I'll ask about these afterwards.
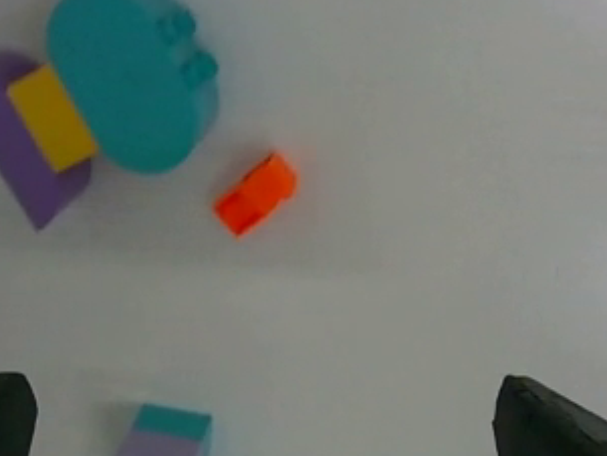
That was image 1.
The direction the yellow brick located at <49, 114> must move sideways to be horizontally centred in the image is right.
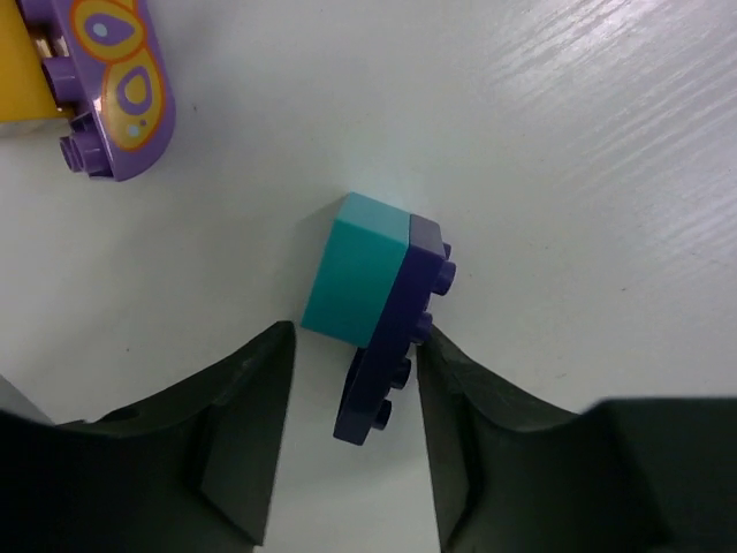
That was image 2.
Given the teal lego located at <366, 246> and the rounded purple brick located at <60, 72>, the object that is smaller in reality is the rounded purple brick.
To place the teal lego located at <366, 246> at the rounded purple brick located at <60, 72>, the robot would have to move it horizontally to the left in the image.
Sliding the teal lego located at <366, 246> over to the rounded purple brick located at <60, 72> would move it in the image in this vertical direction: up.
